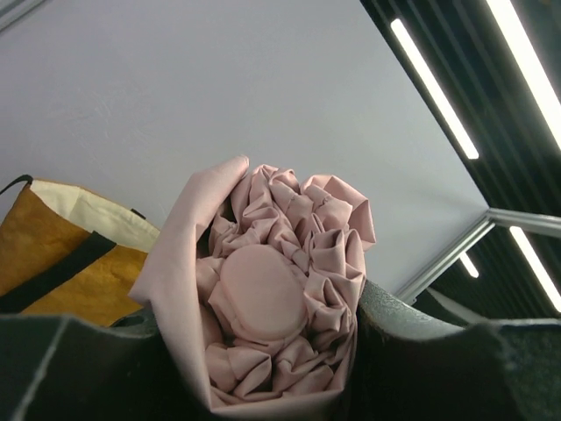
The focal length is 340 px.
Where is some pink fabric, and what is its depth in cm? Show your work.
Position in the image: (279, 278)
Edges: (145, 267), (355, 312)
Size in the image = √((355 − 145)² + (312 − 267)²) = 215 px
Actual size ≈ 5.2 cm
Distance from the camera = focal length × actual size ÷ size in the image = 340 × 5.2 ÷ 215 = 8.2 cm
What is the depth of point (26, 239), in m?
0.40
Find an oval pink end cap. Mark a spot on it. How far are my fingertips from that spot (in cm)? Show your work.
Where the fingertips would meet: pixel (281, 256), depth ≈ 14.9 cm
Oval pink end cap: pixel (264, 293), depth ≈ 8.5 cm
Forward = object depth − fingertip depth = 8.5 − 14.9 = -6.4 cm
Right of the fingertips ≈ -0.3 cm
Down from the fingertips ≈ 0.1 cm
Total distance = √(forward² + right² + down²) = √((-6.4)² + (-0.3)² + 0.1²) = 6.4 cm
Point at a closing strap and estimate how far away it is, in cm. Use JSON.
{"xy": [96, 246], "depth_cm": 41.4}
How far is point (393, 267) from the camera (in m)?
0.90
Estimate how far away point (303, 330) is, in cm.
8.3
